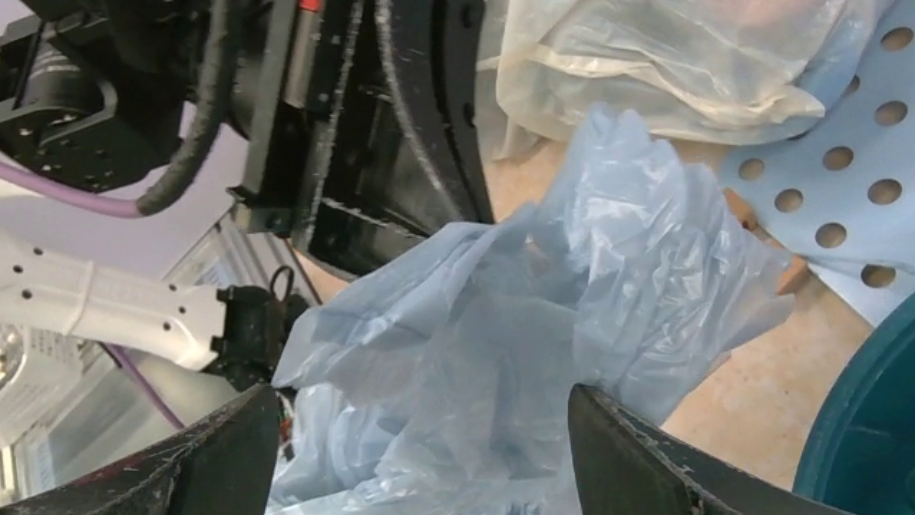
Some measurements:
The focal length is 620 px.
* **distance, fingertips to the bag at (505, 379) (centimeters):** 2.4
